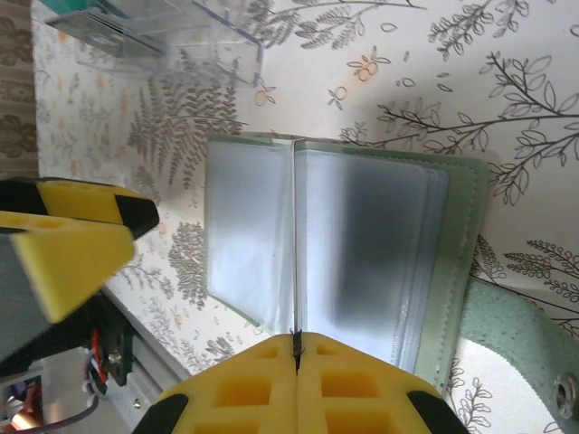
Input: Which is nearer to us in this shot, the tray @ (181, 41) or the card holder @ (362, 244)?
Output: card holder
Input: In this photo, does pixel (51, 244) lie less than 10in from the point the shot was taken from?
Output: Yes
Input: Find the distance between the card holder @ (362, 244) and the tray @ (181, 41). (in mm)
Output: 186
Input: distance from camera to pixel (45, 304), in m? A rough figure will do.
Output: 0.13
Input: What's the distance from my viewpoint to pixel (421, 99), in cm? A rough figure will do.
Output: 13
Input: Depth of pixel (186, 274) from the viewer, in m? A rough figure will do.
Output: 0.26
